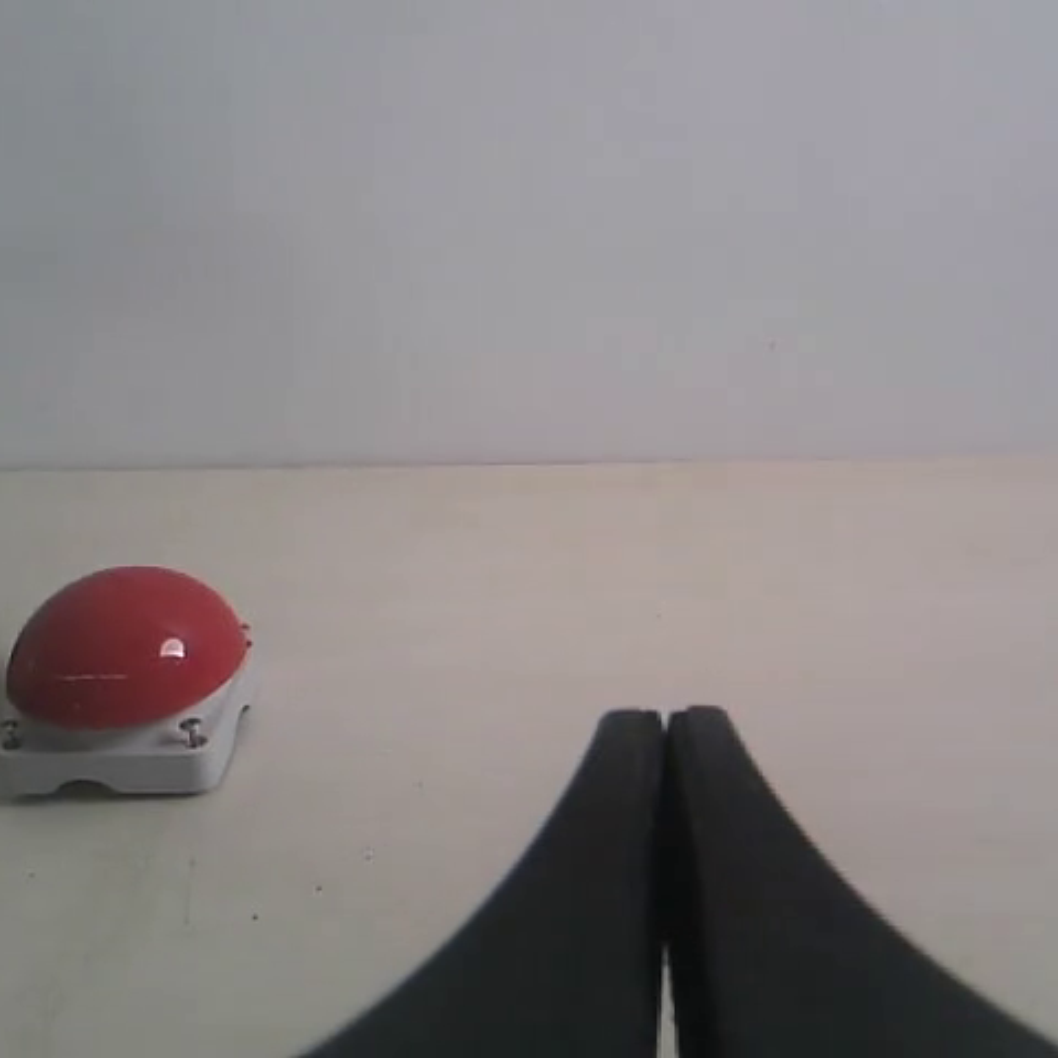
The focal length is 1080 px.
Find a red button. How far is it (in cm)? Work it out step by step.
Position in the image: (126, 646)
Endpoints: (124, 567), (127, 792)
Size in the image = √((127 - 124)² + (792 - 567)²) = 225 px
Real size ≈ 9.1 cm
Distance = focal length × real size / size in the image = 1080 × 9.1 / 225 = 43.7 cm
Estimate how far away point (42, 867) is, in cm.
41.3
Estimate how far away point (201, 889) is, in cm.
40.4
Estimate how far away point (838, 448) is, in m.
0.712
